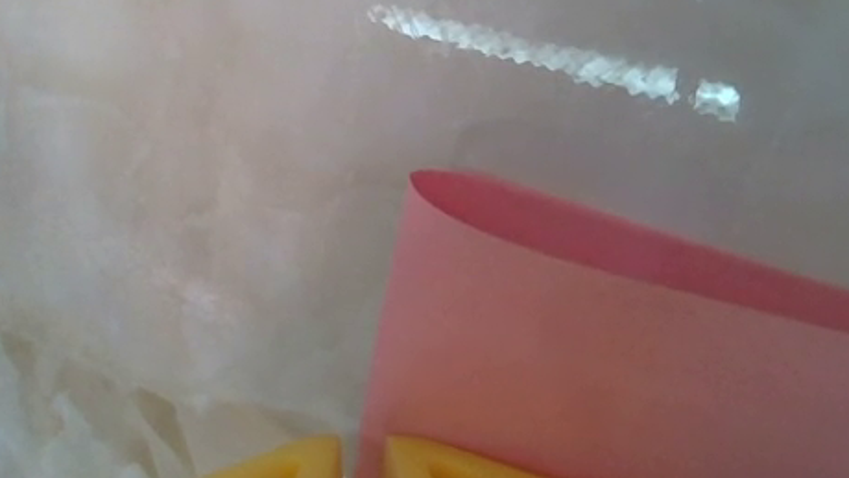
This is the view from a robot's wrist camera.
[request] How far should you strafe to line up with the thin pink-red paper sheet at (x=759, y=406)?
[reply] It's 3.7 centimeters right.
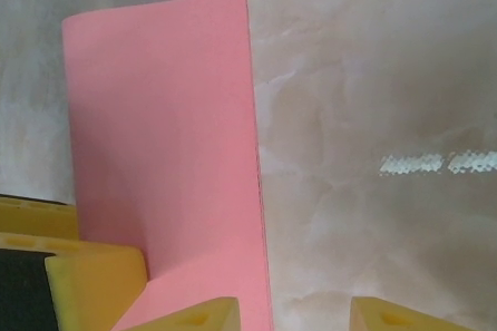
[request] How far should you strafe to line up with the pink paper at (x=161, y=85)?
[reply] It's 4.8 centimeters left.
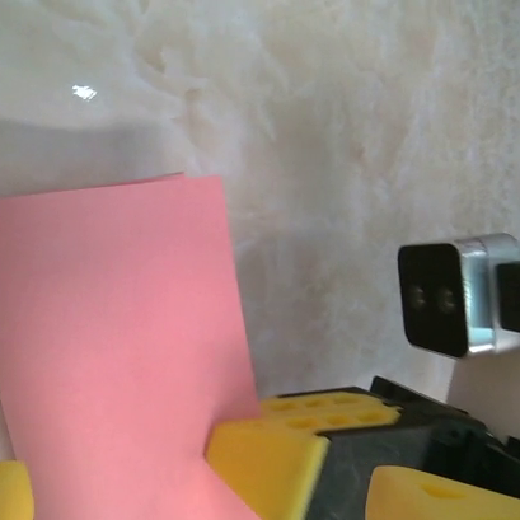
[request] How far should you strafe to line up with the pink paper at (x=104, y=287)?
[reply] It's 2.7 centimeters left.
